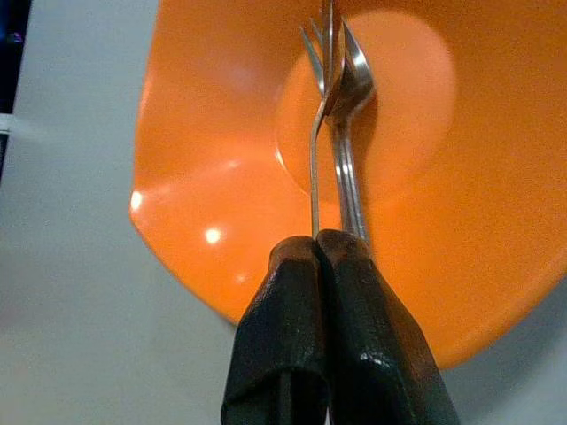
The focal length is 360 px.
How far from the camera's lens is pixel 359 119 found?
0.495 feet

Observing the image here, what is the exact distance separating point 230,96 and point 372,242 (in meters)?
0.10

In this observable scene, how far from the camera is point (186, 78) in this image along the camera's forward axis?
0.17 metres

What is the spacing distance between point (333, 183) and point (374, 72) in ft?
0.16

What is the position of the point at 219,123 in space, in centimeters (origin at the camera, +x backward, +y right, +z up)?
(-17.5, -3.3, 4.3)

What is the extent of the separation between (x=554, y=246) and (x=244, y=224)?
113 millimetres

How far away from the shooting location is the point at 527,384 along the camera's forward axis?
10.6 centimetres

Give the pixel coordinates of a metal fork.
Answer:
(314,155)

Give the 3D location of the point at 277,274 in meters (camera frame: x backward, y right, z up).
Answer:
(-0.074, -0.002, -0.013)

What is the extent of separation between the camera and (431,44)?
0.13 meters

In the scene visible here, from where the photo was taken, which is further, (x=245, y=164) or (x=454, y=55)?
(x=245, y=164)

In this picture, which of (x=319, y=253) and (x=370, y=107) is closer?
(x=319, y=253)

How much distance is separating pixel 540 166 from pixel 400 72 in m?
0.07

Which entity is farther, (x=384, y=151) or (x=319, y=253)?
(x=384, y=151)

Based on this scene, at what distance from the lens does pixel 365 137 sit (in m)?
0.15

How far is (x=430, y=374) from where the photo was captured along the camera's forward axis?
2.37 inches

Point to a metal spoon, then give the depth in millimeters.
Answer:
(350, 96), 151 millimeters

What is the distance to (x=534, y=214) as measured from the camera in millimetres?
80

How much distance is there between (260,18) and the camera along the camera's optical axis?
0.535ft
